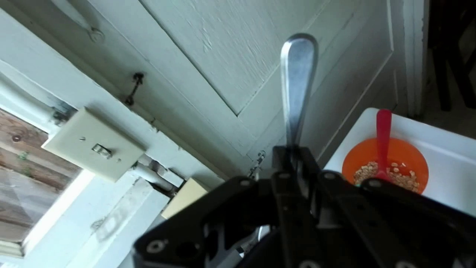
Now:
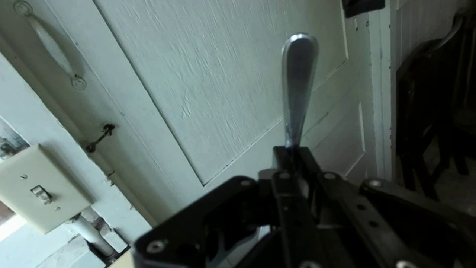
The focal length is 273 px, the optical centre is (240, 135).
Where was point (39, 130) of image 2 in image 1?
[80, 94]
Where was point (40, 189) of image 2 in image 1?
[99, 147]
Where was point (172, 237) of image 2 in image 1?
on the gripper
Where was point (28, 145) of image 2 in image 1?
[75, 109]
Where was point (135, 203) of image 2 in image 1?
[181, 143]
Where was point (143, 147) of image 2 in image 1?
[174, 89]
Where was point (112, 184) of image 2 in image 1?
[157, 130]
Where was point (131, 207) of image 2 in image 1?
[178, 148]
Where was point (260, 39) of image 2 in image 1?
out of view
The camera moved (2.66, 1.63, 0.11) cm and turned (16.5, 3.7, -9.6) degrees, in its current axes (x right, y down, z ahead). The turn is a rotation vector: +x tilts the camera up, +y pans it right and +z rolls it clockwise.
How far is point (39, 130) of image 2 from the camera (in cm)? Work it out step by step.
In image 1: (80, 94)
Lens distortion: small
With the camera's turn undone = (80, 94) rotated by (-16.5, -3.7, 9.6) degrees = (61, 144)
Disparity in x = 61 − 39 = 22 px
Pixels from centre = 61 − 240 = -179 px
Depth = (focal length × move right − pixels from centre × move ahead) ÷ disparity = (273 × 2.66 − (-179) × 0.11) ÷ 22 = (726.18 − (-19.69)) ÷ 22 = 745.87 ÷ 22 = 33.9 cm
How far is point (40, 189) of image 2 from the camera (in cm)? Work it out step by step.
In image 1: (99, 147)
Lens distortion: small
With the camera's turn undone = (99, 147) rotated by (-16.5, -3.7, 9.6) degrees = (62, 203)
Disparity in x = 62 − 40 = 22 px
Pixels from centre = 62 − 240 = -178 px
Depth = (focal length × move right − pixels from centre × move ahead) ÷ disparity = (273 × 2.66 − (-178) × 0.11) ÷ 22 = (726.18 − (-19.58)) ÷ 22 = 745.76 ÷ 22 = 33.9 cm
